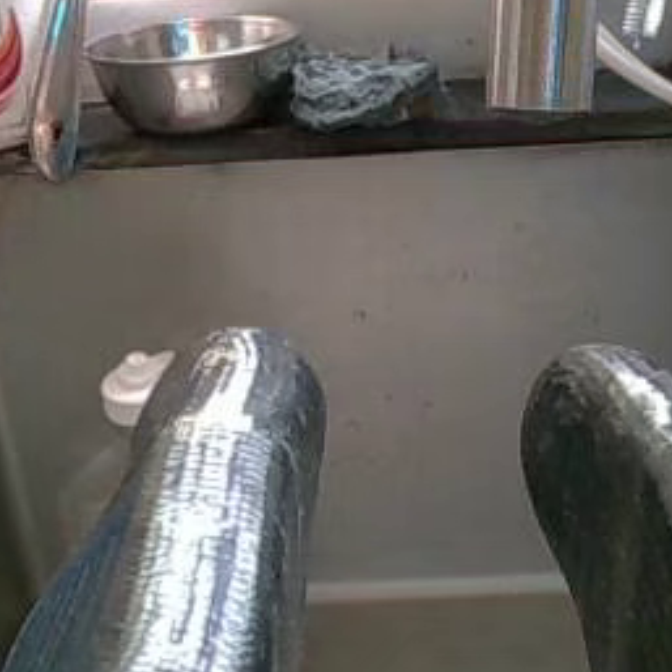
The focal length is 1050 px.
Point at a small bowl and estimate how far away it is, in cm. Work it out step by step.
Position in the image: (189, 77)
Endpoints: (101, 81), (289, 71)
Span in the image = sqrt((289 - 101)^2 + (81 - 71)^2) = 188 px
Physical span ≈ 7.3 cm
Distance from the camera = focal length * physical span / span in the image = 1050 * 7.3 / 188 = 40.8 cm
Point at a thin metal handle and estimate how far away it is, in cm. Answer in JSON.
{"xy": [56, 98], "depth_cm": 40.7}
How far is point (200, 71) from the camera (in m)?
0.401
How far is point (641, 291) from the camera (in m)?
0.437
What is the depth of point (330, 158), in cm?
40.9
